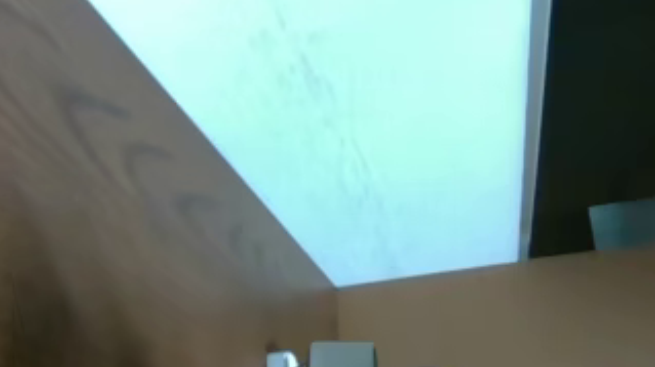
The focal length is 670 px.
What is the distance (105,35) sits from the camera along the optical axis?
22.84 inches

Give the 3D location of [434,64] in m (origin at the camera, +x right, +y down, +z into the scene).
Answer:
(0.107, -0.118, 0.677)

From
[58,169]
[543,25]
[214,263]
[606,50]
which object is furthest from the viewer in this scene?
[606,50]

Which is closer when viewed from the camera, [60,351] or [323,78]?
[60,351]

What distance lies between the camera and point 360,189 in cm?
92.6

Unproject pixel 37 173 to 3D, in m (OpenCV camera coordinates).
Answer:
(-0.194, -0.006, 0.454)

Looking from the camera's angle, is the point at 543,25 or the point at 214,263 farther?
the point at 214,263

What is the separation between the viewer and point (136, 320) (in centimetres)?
54.7

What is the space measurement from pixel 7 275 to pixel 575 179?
1081 millimetres

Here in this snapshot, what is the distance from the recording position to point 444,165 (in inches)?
34.28

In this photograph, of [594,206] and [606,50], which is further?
[606,50]

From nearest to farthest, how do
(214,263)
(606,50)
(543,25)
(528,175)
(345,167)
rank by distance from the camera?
(543,25) < (214,263) < (345,167) < (528,175) < (606,50)

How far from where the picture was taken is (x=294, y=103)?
0.722 metres

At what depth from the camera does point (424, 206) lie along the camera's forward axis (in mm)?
980

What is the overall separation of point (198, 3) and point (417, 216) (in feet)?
1.785

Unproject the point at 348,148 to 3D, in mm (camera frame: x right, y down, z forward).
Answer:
(25, -41, 816)

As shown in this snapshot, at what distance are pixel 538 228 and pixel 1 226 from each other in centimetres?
102.4

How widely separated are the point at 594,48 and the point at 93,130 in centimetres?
114.1

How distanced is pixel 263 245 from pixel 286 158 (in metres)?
0.143

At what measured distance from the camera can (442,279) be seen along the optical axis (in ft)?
4.085

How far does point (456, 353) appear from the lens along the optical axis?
118.0 centimetres

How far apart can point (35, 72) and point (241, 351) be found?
16.23 inches

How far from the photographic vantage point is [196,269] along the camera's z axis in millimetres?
682
